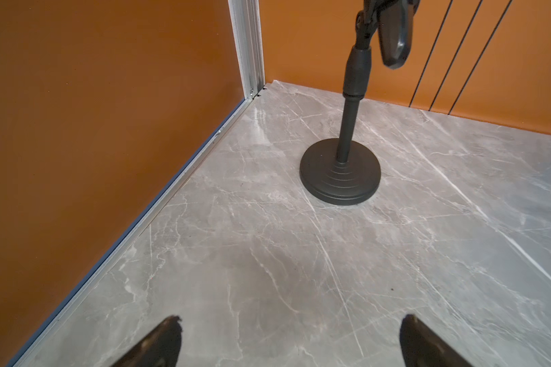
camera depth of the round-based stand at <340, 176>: 29.8 centimetres
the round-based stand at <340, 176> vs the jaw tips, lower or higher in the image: higher
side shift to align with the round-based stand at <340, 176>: right: 6.3 centimetres
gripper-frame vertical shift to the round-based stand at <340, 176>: down: 2.1 centimetres
